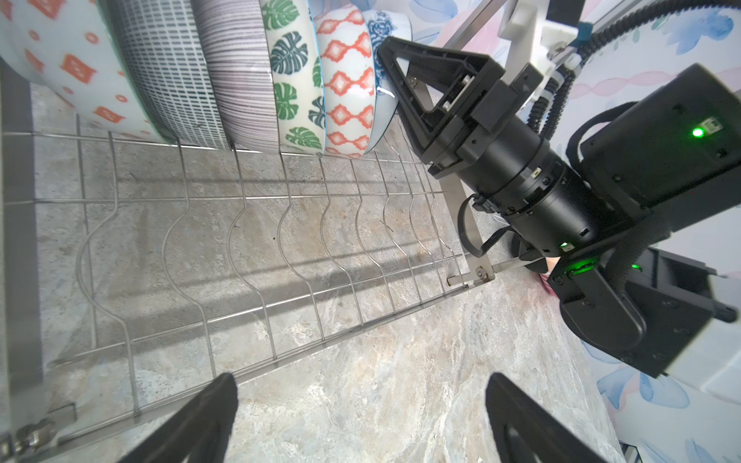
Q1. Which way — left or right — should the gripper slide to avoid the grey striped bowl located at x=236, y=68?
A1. right

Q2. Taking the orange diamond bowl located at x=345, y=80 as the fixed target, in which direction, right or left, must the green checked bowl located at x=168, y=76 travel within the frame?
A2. right

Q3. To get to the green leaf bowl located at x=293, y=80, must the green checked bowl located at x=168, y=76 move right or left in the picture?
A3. right

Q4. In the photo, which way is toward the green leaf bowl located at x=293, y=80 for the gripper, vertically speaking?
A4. up

